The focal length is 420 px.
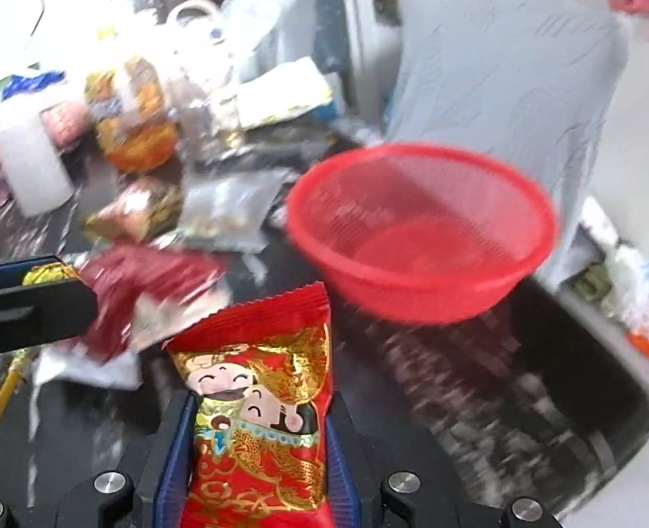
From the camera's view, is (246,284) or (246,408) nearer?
(246,408)

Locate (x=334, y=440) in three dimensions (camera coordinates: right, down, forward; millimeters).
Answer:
(3, 40, 90)

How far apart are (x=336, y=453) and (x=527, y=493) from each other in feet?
0.46

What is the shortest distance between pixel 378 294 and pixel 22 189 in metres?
0.46

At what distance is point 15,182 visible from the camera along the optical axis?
40.8cm

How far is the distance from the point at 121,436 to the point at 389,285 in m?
0.17

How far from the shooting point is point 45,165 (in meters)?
0.42

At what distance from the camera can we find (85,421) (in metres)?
0.21

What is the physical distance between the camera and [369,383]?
0.735ft

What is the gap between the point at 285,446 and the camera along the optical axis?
3.73 inches

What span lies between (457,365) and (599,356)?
10.1cm

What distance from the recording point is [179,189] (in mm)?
355

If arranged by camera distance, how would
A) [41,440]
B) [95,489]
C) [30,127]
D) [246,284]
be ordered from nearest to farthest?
[95,489] < [41,440] < [246,284] < [30,127]

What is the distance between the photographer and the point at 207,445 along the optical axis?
0.09 metres

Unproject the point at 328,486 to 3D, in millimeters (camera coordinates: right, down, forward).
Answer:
(3, 54, 93)

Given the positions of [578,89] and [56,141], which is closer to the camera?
[578,89]

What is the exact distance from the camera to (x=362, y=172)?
12.78 inches
